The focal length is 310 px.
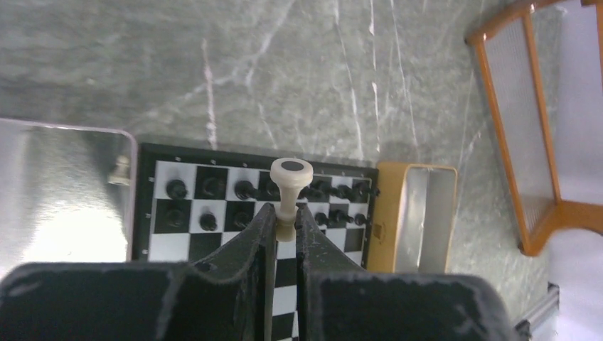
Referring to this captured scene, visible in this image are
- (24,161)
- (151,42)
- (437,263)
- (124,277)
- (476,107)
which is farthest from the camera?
(476,107)

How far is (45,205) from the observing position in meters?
0.236

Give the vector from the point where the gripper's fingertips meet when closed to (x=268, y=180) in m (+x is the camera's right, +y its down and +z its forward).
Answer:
(-0.027, -0.009, 0.169)

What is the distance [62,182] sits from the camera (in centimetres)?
24.0

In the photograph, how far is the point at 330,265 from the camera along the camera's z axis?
0.076m

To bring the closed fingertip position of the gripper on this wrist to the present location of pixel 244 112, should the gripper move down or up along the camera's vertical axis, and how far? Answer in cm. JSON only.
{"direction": "up", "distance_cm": 7.9}

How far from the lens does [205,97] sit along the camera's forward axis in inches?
11.55

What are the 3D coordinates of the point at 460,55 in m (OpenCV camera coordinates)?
(0.262, -0.192, 0.499)

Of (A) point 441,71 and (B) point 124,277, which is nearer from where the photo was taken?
(B) point 124,277

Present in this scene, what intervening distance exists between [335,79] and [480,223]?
0.424 meters

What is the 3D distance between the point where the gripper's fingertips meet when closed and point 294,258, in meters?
0.068

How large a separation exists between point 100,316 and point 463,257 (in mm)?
638

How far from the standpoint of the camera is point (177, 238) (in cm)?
27.6

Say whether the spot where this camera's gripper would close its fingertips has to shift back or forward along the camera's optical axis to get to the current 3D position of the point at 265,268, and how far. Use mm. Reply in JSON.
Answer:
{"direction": "back", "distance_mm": 76}

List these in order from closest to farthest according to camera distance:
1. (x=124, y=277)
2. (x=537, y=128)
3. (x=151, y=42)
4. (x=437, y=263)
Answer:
(x=124, y=277), (x=151, y=42), (x=437, y=263), (x=537, y=128)

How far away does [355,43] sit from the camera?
382 millimetres

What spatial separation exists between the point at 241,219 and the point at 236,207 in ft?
0.043

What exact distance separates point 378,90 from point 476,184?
29.9 centimetres

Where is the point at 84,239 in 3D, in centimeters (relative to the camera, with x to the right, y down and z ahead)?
(-17.9, 5.6, 25.2)

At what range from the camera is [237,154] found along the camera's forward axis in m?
0.300

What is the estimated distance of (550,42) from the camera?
2.182ft

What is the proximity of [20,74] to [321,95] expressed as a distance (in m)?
0.270

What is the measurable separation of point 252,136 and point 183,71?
89mm

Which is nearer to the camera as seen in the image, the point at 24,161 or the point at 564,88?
the point at 24,161

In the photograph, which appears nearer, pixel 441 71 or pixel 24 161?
pixel 24 161

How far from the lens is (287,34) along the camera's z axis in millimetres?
332

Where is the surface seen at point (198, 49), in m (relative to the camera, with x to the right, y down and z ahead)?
(-0.095, -0.115, 0.285)
